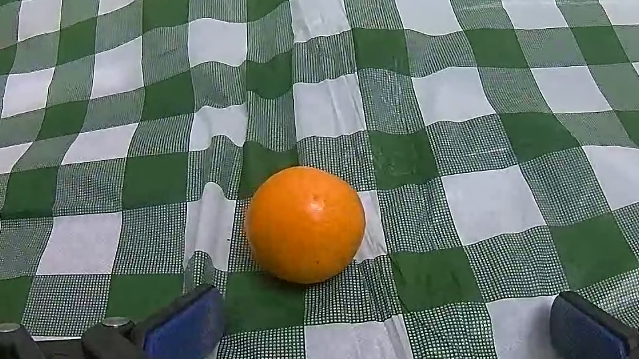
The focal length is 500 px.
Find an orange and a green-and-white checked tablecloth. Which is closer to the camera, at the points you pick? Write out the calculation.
Orange: at (306, 225), depth ≈ 14.9 cm
Green-and-white checked tablecloth: at (461, 11), depth ≈ 26.1 cm
Compare the depths: 14.9 < 26.1
Closer to the camera: orange
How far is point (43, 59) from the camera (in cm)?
23.7
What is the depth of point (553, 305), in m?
0.136
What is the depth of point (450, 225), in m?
0.176
